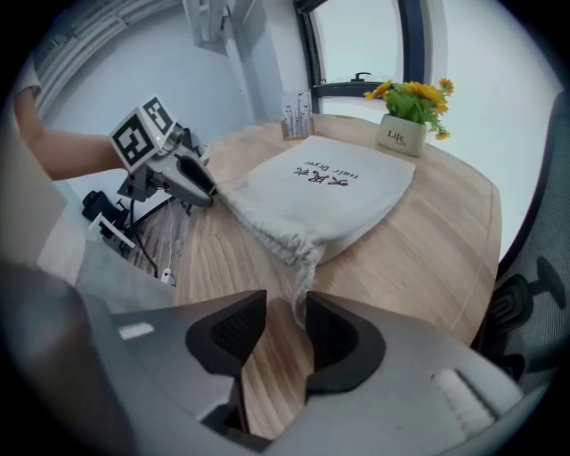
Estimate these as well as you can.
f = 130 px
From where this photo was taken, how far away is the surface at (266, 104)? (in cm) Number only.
124.5
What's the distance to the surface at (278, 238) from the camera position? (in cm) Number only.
12.0
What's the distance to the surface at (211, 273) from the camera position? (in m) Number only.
0.138
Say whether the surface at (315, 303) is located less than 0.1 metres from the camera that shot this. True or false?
true
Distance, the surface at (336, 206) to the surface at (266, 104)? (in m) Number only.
1.778
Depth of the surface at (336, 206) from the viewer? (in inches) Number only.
6.2
